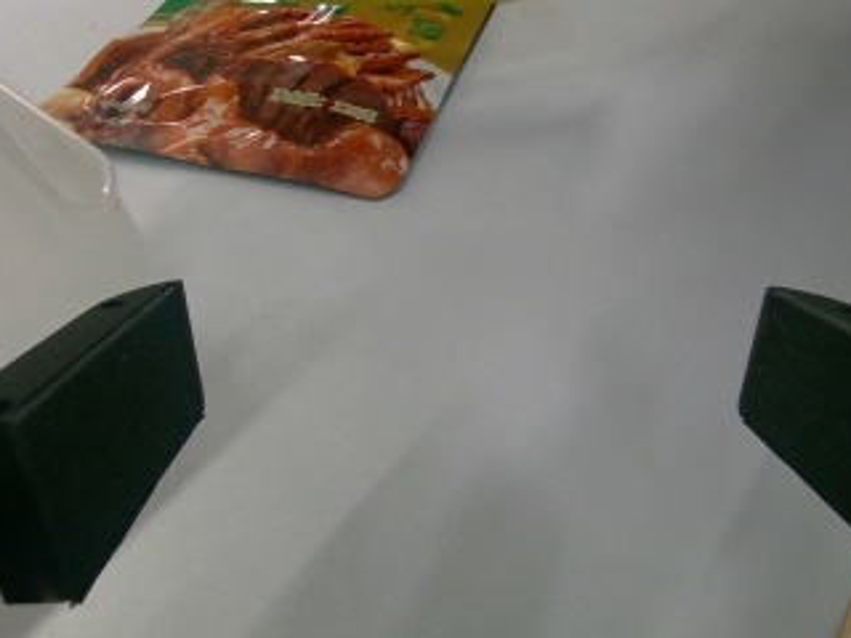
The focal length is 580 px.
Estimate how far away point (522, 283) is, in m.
0.173
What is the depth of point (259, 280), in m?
0.181
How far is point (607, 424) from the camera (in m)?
0.144
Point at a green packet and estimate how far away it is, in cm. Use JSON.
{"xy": [275, 89], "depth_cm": 22.4}
